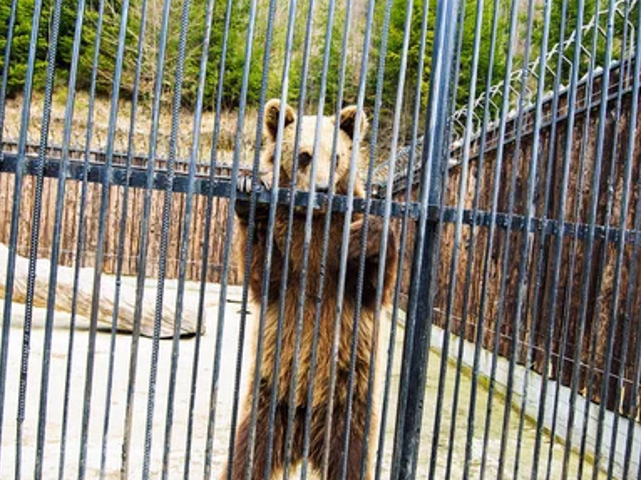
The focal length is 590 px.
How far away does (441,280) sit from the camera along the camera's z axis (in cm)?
1027

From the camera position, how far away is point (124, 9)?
254 cm

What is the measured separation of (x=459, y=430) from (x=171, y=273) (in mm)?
12604

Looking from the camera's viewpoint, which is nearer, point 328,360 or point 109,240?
point 328,360

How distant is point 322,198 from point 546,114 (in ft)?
15.8

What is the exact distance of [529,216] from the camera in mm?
2874

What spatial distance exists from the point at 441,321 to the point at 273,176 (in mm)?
7371

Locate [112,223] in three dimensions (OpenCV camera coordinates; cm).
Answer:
(-505, -40, 1428)

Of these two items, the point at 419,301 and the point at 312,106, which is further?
the point at 312,106

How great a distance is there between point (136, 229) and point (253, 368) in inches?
499

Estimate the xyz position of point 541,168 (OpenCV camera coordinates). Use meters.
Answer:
(2.42, -0.79, 6.46)

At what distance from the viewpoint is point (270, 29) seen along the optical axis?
2584 millimetres

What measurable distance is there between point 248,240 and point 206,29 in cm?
94

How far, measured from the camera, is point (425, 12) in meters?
2.67

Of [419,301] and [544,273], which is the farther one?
[544,273]

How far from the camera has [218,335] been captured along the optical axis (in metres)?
2.57

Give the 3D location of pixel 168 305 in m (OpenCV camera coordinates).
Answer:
(-2.49, 1.07, 9.54)

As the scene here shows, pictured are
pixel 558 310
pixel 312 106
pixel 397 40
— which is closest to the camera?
pixel 558 310

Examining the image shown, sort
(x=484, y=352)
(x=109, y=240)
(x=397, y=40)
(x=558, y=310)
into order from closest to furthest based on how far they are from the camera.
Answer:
(x=558, y=310) → (x=484, y=352) → (x=109, y=240) → (x=397, y=40)

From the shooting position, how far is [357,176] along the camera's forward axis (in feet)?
11.4

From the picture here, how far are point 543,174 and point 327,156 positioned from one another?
149 inches

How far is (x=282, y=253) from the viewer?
10.4 feet

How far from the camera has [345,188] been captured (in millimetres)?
3457
